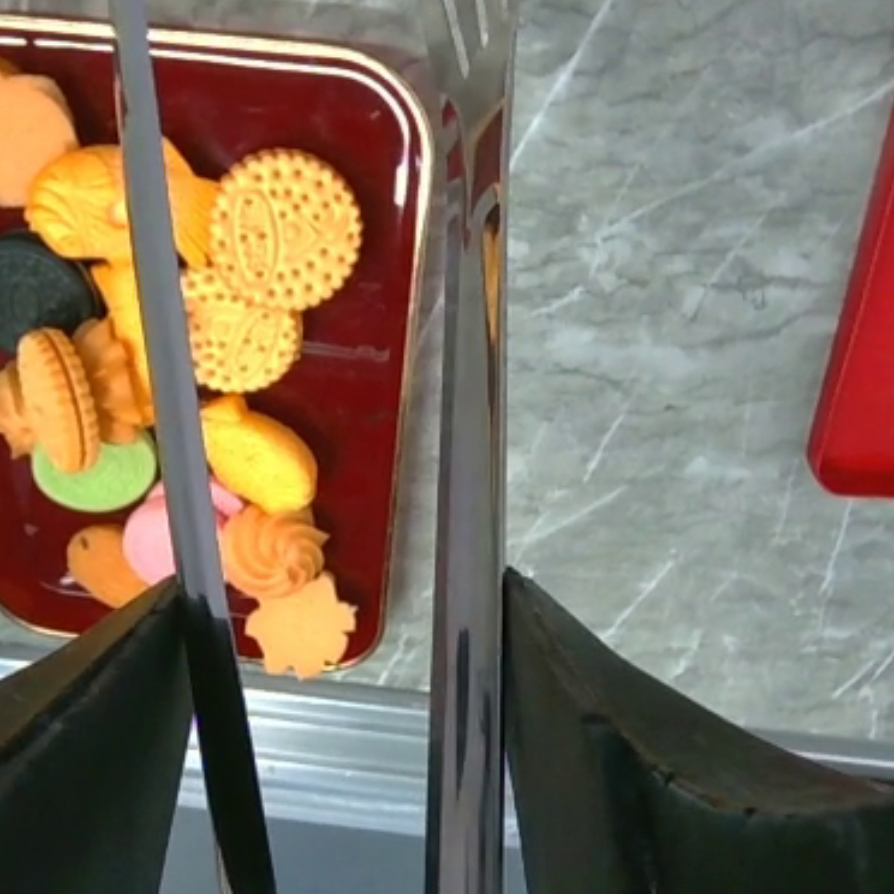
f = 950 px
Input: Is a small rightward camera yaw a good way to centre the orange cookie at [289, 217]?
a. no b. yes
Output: a. no
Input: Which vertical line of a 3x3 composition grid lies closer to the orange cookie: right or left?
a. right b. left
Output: b. left
